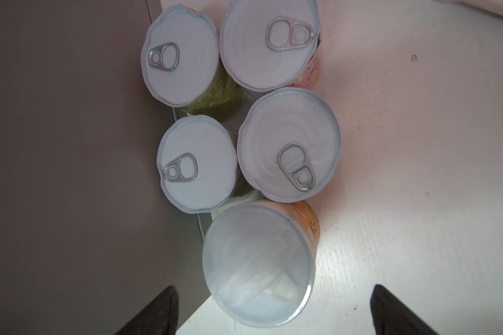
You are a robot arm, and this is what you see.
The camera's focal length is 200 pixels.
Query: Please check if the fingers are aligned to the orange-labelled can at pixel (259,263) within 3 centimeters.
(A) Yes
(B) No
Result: (A)
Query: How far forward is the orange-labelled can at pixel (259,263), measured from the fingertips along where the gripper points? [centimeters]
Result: 2.8 centimeters.
